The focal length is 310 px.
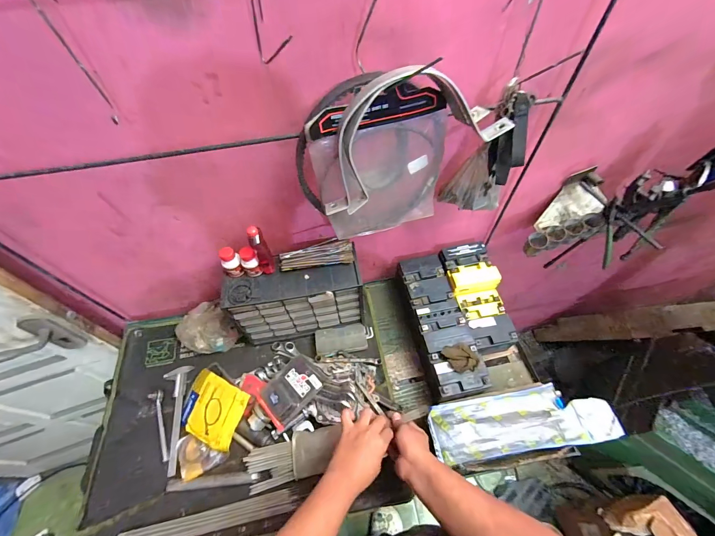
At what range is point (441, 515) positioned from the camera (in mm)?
439

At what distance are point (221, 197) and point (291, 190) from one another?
5.27 inches

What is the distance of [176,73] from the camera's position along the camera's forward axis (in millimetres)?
420

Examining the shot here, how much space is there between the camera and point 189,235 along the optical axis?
656 millimetres

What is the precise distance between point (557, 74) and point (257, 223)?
605 mm

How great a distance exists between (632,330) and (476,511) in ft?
3.52

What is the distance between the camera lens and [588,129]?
621 mm

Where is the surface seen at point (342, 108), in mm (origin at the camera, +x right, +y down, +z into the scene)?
(-20, -218, 422)

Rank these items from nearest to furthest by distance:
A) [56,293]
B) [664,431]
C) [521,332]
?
[56,293], [664,431], [521,332]

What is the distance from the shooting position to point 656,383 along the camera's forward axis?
1.00 m

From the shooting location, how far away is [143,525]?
59.7 cm

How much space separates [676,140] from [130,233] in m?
1.17

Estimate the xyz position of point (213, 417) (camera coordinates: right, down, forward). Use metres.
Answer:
(-0.309, 0.321, 0.664)

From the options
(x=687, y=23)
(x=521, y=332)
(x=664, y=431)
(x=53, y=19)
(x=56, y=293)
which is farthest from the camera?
(x=521, y=332)

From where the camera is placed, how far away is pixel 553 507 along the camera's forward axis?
45.53 inches

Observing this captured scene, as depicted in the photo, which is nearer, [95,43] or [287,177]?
[95,43]

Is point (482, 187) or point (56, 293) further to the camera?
point (56, 293)

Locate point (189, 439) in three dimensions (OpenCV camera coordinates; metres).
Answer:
(-0.367, 0.375, 0.673)

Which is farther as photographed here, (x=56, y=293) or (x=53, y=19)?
(x=56, y=293)

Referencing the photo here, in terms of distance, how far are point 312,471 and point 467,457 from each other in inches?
12.10

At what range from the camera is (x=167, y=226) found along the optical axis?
0.63 m

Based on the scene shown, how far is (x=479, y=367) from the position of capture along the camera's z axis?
2.142 feet

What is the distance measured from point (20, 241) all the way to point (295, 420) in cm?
62.5
